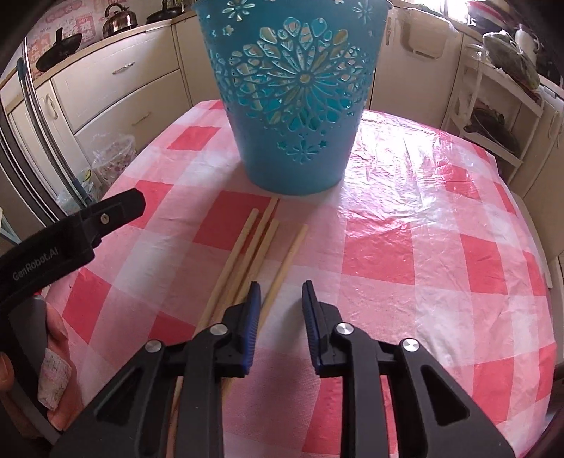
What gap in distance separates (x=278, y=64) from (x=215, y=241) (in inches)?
4.86

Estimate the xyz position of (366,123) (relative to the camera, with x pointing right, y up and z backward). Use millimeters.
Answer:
(115, 155, -252)

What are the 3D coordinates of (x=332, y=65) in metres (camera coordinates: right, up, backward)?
(0.027, 0.090, -0.086)

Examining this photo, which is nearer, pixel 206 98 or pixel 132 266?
pixel 132 266

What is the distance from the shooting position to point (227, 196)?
0.591 ft

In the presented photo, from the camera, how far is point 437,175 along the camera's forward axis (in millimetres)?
190

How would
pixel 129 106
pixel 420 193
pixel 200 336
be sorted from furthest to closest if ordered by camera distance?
pixel 129 106
pixel 420 193
pixel 200 336

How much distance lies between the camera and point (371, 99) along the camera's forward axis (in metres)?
0.805

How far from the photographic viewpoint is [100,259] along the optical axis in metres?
0.144

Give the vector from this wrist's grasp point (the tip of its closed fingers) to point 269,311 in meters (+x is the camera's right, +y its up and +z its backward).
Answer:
(-0.009, -0.008, 0.006)

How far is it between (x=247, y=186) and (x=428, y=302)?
0.172 metres

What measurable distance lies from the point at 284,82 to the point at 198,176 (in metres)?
0.134

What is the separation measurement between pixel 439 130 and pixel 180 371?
40.4 centimetres

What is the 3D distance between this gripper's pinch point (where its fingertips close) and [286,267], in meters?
0.019

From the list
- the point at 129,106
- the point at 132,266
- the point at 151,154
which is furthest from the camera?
the point at 129,106

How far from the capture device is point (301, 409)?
0.288 ft

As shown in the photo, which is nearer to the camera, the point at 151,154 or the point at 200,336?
the point at 200,336

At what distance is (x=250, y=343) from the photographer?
0.075m

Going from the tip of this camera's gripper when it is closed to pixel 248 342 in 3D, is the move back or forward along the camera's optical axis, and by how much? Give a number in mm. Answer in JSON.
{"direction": "back", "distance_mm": 57}

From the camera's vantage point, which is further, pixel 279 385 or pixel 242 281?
pixel 242 281

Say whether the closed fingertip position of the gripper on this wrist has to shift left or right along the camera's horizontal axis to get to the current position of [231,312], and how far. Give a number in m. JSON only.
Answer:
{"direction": "left", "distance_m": 0.024}

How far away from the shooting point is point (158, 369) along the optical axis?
53mm

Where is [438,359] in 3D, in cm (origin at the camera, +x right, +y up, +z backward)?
(9.8, -7.8, -9.3)

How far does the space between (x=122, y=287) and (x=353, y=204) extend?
0.645ft

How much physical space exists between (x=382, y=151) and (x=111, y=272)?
0.295 meters

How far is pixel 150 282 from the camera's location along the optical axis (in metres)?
0.134

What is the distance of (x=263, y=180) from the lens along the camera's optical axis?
0.174m
